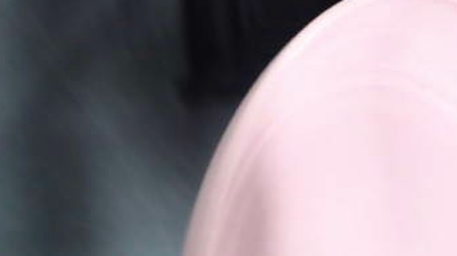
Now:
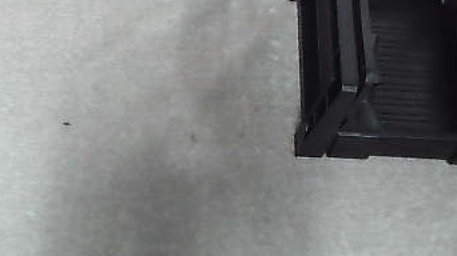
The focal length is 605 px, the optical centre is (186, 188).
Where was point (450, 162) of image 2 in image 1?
hidden
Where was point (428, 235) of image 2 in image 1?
hidden
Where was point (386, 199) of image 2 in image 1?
hidden
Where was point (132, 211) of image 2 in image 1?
[16, 190]
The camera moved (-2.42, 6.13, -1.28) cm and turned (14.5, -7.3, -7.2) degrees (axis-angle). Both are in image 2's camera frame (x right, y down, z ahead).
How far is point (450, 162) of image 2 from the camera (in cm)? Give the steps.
Match in image 1: hidden, so can't triangulate
Estimated depth ≈ 35.9 cm
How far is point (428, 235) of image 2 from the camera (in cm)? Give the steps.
Match in image 1: hidden, so can't triangulate
Estimated depth ≈ 34.6 cm
